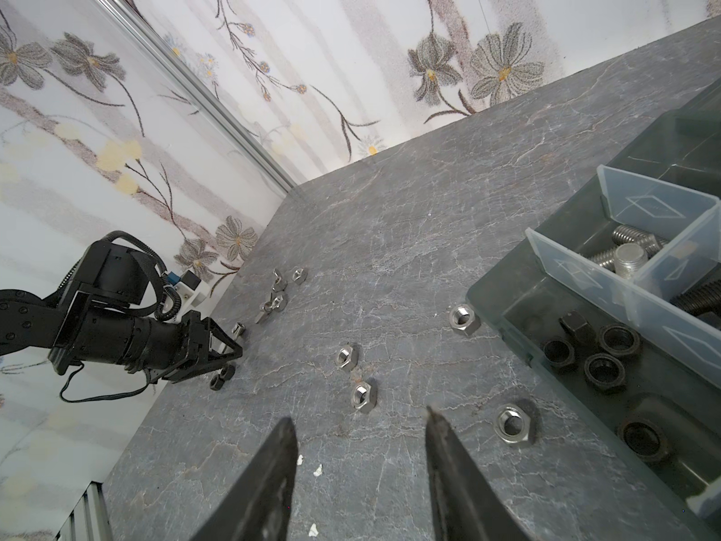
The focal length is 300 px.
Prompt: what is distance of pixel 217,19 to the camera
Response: Roughly 56.4 cm.

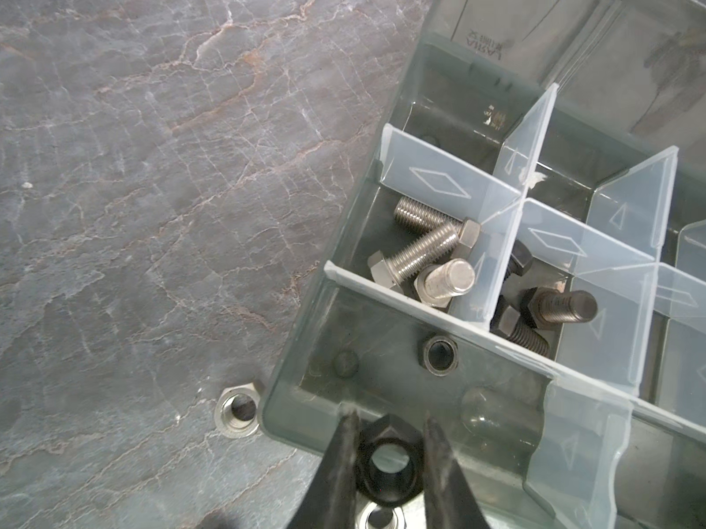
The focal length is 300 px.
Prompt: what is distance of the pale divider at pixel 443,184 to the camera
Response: Roughly 15.1 cm.

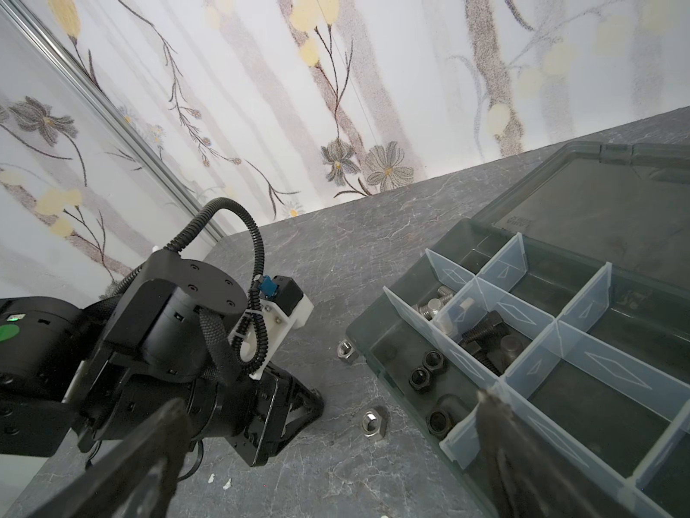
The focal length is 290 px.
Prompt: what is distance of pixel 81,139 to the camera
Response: Roughly 66.0 cm.

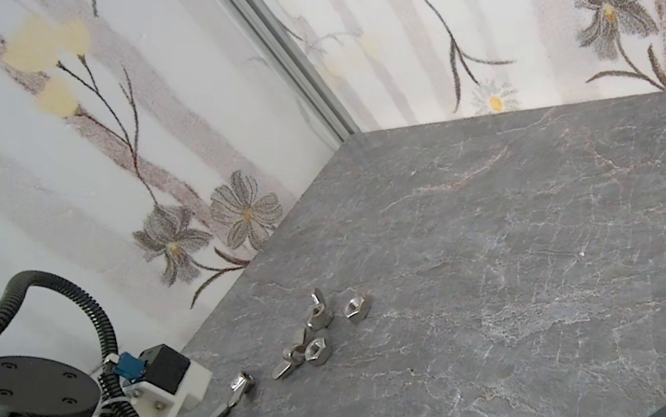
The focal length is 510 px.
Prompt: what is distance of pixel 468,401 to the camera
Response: Roughly 36.6 cm.

